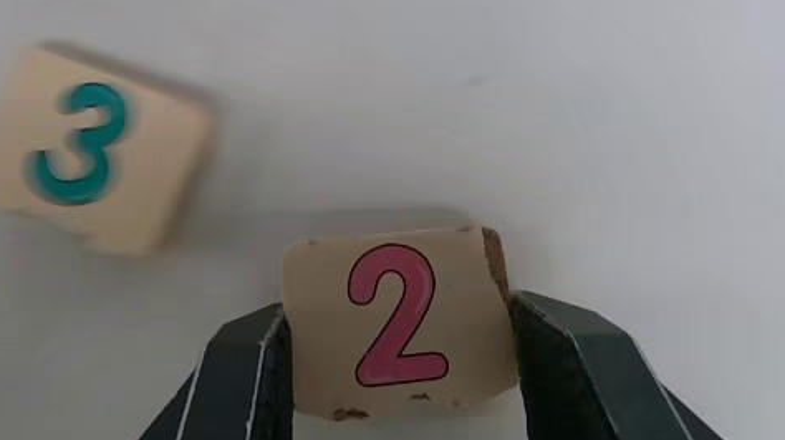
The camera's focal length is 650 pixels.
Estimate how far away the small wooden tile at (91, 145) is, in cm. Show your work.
True span ≈ 2.8 cm
Opposite edges: (60, 225), (120, 73)
Apparent span = √((120 - 60)² + (225 - 73)²) = 163 px
Distance = focal length × true span / apparent span = 650 × 2.8 / 163 = 11.2 cm
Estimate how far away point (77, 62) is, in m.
0.11
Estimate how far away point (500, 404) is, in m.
0.10
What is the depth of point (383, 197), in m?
0.11
